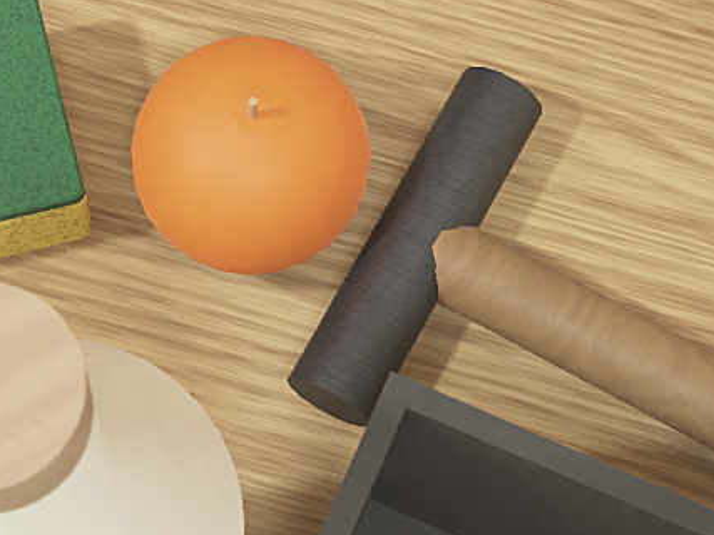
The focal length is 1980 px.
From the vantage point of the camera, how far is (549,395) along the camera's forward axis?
588 millimetres

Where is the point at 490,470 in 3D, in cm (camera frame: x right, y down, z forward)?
(3.2, 4.9, 48.2)

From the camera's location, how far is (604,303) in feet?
1.879

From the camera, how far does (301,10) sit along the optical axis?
24.37 inches

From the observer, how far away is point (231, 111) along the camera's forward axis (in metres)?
0.540

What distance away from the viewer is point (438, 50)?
2.027ft

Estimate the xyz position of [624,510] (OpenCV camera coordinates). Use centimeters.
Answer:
(6.2, 5.7, 46.5)

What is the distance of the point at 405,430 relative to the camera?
1.577ft

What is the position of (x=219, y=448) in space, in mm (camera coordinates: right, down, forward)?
(-27, 35, 384)

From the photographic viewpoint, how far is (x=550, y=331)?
0.569 metres

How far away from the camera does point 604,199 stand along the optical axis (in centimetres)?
60.7

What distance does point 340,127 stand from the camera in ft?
1.802
